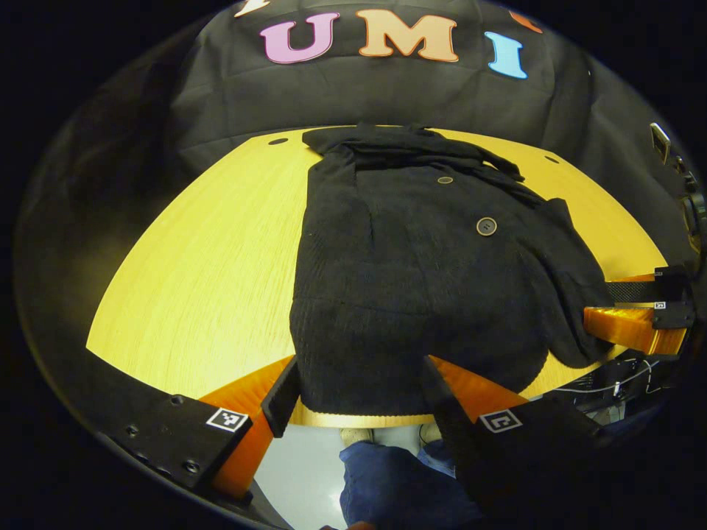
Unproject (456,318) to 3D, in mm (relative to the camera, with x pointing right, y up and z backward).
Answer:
(67, -40, -139)

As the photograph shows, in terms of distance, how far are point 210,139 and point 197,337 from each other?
2.974 ft

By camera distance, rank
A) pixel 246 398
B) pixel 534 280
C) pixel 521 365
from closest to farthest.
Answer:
1. pixel 246 398
2. pixel 521 365
3. pixel 534 280

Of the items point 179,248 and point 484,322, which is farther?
point 179,248

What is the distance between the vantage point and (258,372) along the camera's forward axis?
11.0 centimetres

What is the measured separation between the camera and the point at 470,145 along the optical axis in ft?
0.94

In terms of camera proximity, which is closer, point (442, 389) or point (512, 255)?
point (442, 389)

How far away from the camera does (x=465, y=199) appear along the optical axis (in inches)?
9.33

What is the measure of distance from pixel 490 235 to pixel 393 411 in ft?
0.62

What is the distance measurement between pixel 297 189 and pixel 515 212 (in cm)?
28.0

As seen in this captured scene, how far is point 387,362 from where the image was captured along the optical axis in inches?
5.04

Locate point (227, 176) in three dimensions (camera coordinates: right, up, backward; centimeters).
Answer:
(-24.4, 19.3, -37.1)

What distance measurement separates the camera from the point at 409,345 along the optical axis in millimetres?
133

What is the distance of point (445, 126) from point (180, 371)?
913mm

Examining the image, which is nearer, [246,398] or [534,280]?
[246,398]

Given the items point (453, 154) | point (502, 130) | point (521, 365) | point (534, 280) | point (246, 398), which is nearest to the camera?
point (246, 398)

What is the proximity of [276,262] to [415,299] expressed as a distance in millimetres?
126

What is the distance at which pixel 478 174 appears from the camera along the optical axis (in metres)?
0.28

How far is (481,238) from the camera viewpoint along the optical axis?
19.3cm

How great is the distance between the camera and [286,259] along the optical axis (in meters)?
0.20

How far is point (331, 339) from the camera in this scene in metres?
0.13

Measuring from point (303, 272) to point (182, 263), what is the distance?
0.525 ft

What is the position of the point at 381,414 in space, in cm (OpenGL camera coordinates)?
(1.5, -10.1, -11.2)
